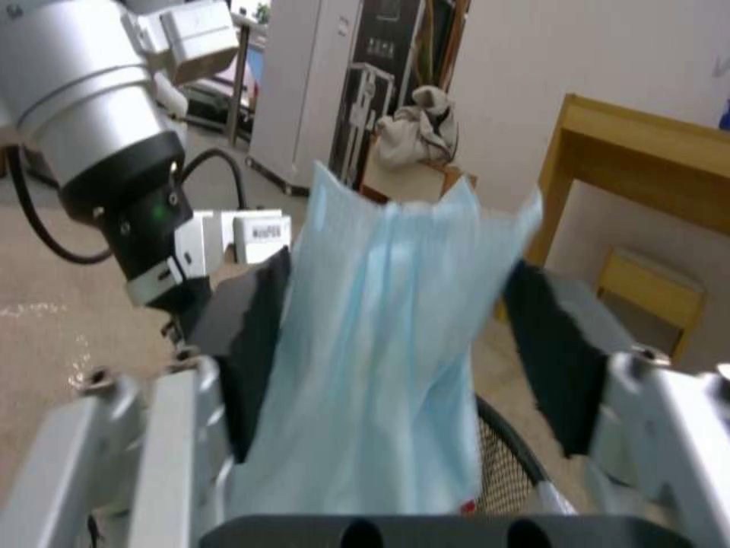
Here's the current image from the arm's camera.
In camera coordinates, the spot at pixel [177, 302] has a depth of 23.7 cm.
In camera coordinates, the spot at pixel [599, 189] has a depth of 185.1 cm.
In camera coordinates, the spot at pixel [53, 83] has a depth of 19.8 cm.
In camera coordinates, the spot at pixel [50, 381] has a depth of 68.2 cm.
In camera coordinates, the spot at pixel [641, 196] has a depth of 163.4 cm.
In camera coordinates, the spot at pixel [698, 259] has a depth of 160.4 cm.
